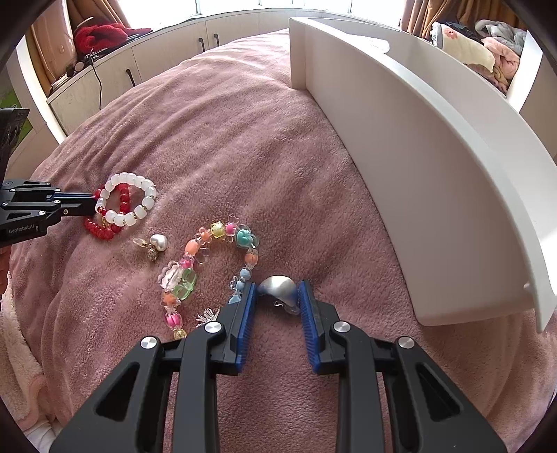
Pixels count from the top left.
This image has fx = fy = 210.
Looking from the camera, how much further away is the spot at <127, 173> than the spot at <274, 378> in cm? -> 6.9
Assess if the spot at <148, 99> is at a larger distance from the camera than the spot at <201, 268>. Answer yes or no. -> Yes.
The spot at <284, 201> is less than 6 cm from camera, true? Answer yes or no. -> No.
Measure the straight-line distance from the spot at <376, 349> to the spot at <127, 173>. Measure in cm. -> 23.0
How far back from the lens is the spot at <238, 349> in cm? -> 7.0
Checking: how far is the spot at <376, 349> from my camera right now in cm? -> 6.5
